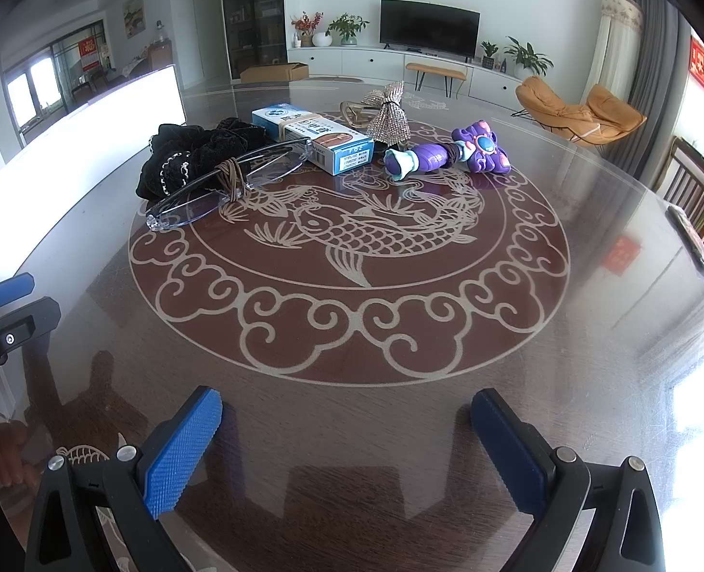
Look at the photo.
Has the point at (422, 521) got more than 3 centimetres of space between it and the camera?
Yes

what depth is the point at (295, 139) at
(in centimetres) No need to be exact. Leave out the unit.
23

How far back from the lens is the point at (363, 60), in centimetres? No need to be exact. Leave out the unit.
215

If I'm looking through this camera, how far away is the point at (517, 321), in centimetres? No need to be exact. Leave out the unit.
14

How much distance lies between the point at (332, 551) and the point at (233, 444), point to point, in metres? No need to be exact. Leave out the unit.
0.06

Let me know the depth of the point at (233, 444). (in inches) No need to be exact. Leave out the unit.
4

